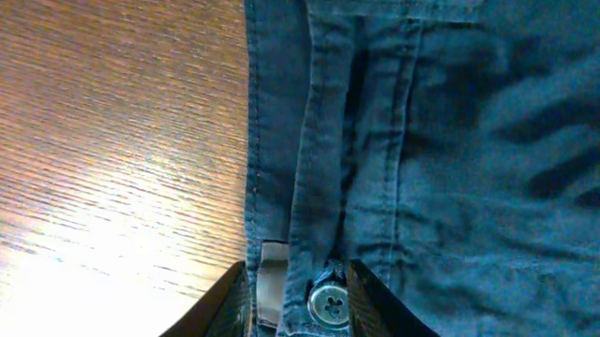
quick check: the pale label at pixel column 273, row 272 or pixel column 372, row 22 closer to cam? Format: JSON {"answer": "pixel column 372, row 22"}
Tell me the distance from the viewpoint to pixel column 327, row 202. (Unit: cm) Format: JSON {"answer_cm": 10.6}
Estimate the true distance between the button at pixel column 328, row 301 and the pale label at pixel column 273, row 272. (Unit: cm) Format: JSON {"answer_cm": 2.3}
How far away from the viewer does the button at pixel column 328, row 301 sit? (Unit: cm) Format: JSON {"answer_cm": 11.2}
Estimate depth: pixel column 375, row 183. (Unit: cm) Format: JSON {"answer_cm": 10.4}
